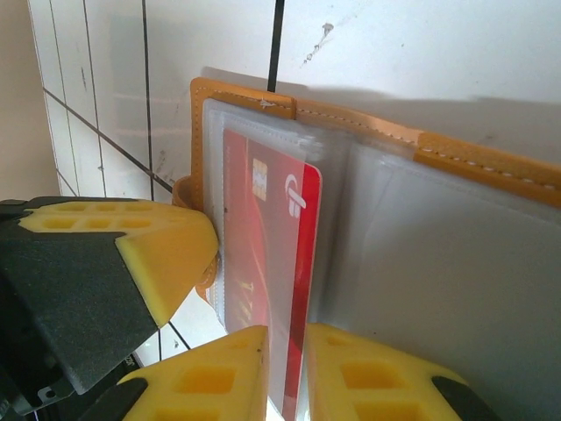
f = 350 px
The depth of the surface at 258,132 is 10 cm.
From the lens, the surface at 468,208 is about 7 cm away.
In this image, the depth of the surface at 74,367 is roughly 11 cm.
